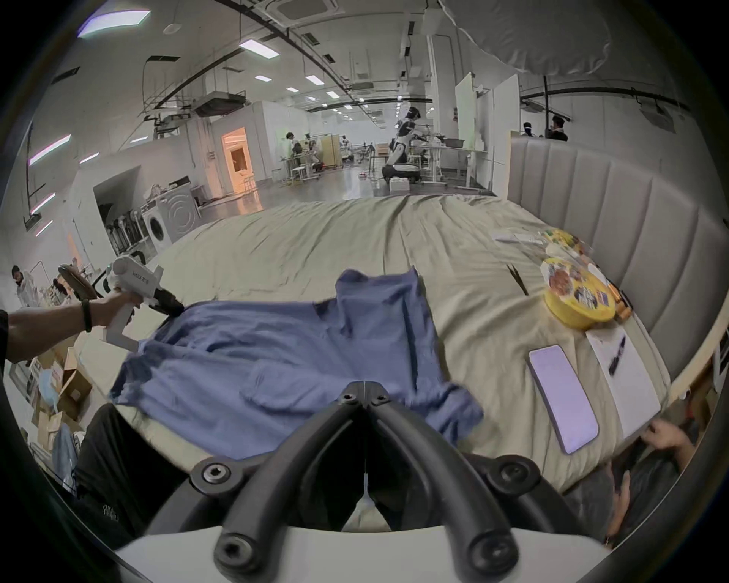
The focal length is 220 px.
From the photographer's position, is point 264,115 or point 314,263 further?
point 264,115

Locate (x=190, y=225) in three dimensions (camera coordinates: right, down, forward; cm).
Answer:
(-225.0, -85.4, 210.6)

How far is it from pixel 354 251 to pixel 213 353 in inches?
15.84

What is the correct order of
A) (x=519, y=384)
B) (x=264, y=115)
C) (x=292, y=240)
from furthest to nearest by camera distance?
1. (x=264, y=115)
2. (x=292, y=240)
3. (x=519, y=384)

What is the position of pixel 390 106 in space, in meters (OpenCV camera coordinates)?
(0.775, -5.660, 4.967)

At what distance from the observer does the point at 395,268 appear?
0.475 meters

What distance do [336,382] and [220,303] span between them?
338 mm

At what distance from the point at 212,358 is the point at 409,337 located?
12.60 inches

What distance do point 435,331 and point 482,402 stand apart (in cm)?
12.7

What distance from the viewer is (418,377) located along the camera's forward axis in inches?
10.16

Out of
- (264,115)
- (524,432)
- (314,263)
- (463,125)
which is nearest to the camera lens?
(524,432)

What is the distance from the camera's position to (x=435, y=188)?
3262mm

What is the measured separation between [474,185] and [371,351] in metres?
4.166

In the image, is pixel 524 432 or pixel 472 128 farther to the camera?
pixel 472 128

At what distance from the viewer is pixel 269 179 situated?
5937mm

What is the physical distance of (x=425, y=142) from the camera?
11.458ft

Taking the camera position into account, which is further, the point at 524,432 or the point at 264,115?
the point at 264,115

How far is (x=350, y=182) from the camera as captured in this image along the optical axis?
435.1 cm

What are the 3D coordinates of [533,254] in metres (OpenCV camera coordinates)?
(0.464, -0.103, 0.471)

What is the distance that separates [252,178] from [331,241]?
24.236 ft

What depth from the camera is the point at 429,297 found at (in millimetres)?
389

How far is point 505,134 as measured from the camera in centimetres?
190.9

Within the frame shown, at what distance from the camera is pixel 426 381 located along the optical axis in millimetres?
248
